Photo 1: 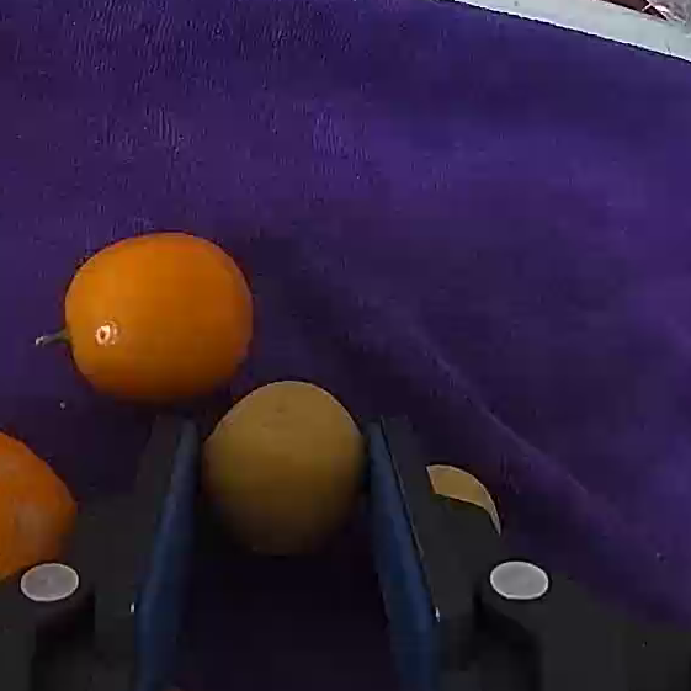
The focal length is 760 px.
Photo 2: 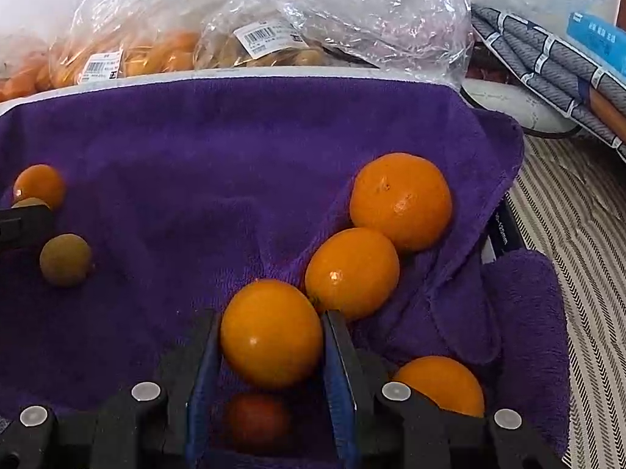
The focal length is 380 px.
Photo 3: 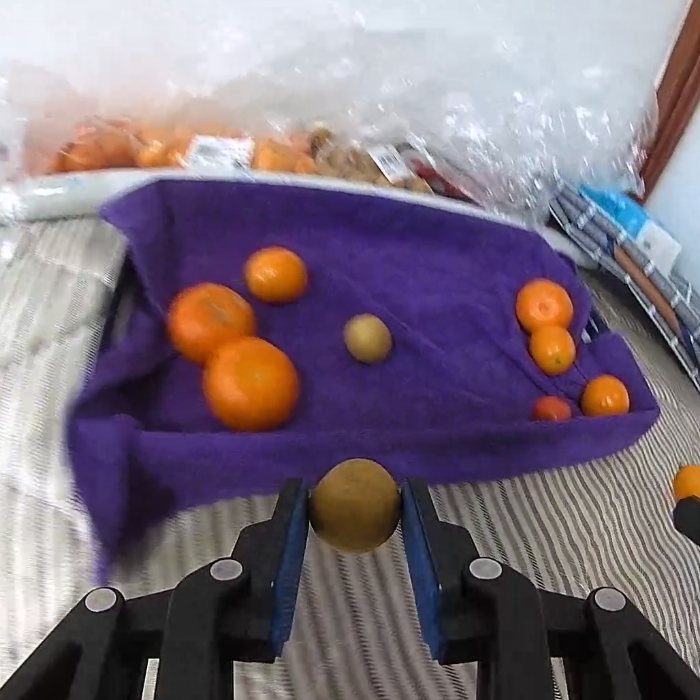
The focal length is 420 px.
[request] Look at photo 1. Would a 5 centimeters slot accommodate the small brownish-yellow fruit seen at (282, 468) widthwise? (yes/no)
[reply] Yes.
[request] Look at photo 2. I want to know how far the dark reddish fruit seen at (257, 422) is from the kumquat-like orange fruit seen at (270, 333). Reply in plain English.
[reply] From the dark reddish fruit seen at (257, 422) to the kumquat-like orange fruit seen at (270, 333) it is 2.6 centimeters.
